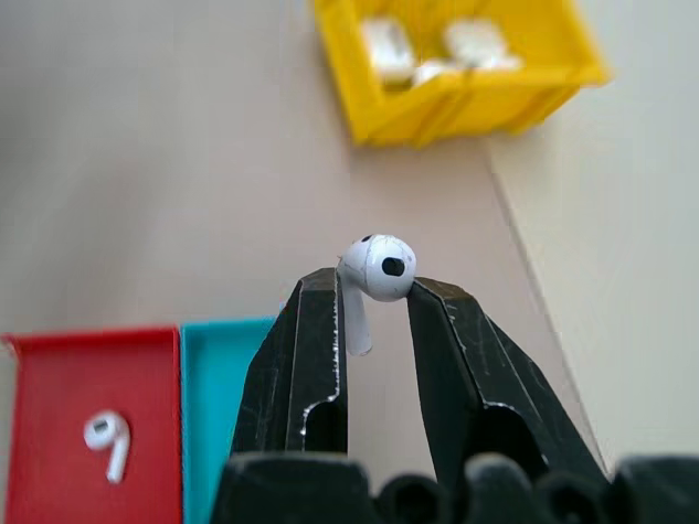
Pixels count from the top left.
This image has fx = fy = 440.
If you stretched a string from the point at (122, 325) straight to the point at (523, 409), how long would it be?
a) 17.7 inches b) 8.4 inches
b) 8.4 inches

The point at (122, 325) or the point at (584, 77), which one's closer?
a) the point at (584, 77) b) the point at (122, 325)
b) the point at (122, 325)

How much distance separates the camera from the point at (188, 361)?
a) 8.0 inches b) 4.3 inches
a) 8.0 inches

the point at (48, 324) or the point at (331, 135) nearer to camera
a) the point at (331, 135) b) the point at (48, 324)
b) the point at (48, 324)

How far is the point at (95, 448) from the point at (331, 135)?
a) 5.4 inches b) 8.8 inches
b) 8.8 inches

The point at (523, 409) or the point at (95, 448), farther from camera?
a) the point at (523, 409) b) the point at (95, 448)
b) the point at (95, 448)

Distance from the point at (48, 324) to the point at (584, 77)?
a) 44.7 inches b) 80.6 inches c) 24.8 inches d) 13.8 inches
d) 13.8 inches

